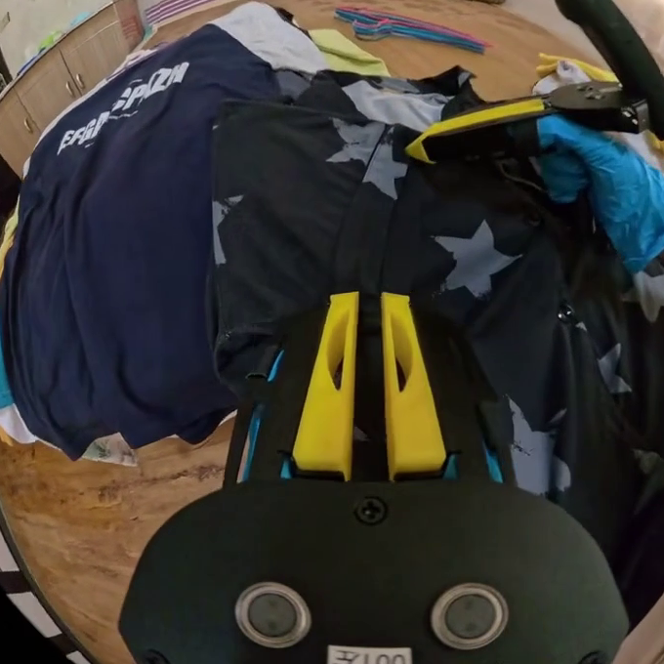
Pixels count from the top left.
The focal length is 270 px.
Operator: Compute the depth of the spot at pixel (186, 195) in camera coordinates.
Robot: about 8.3 inches
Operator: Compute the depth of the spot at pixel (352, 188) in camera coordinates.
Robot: about 7.5 inches
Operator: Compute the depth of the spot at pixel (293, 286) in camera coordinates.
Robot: about 7.1 inches
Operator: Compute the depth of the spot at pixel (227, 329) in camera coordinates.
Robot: about 7.2 inches
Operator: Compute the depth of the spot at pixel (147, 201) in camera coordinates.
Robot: about 8.2 inches
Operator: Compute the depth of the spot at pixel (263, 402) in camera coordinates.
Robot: about 3.2 inches
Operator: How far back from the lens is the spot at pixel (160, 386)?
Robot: about 8.4 inches
